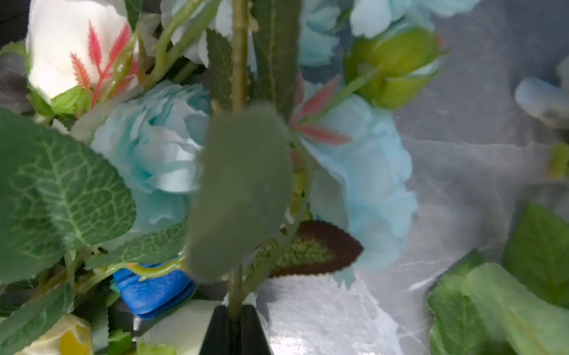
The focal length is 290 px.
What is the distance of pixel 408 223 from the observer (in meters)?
0.09

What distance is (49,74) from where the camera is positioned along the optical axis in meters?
0.09

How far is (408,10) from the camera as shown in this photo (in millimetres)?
82

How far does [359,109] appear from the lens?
0.291 ft

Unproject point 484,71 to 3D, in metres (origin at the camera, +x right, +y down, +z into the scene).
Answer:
(0.087, -0.045, 0.143)

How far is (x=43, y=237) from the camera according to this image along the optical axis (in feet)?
0.20

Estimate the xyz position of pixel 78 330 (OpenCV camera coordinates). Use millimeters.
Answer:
(-85, 59, 109)

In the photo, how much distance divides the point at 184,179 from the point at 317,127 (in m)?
0.04

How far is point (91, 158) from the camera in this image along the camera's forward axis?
57 mm

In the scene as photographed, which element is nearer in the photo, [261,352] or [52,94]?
[261,352]

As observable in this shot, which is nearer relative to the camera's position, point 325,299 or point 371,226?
point 371,226

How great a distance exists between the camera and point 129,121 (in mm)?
79

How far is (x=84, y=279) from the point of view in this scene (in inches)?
4.66

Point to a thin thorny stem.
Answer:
[238, 19]

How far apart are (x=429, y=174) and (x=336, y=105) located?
0.08 m

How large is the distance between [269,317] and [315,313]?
24 mm

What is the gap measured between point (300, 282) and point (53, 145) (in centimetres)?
12.8

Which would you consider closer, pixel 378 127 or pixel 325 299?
pixel 378 127
